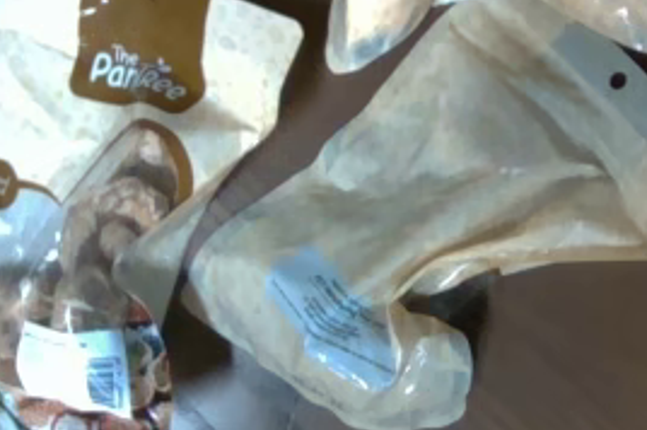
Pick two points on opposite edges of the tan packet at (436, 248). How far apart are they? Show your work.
True size: about 20.2 cm
Edges: (295, 384), (630, 64)
Apparent size = sqrt((630 - 295)^2 + (384 - 64)^2) = 463 px
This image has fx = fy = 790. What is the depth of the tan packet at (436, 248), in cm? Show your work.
Depth = focal length * true size / apparent size = 790 * 20.2 / 463 = 34.5 cm
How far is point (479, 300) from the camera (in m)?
0.375
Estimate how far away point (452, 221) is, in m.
0.325
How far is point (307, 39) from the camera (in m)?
0.370
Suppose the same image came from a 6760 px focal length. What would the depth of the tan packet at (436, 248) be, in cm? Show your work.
Depth = focal length * true size / apparent size = 6760 * 20.2 / 463 = 294.9 cm
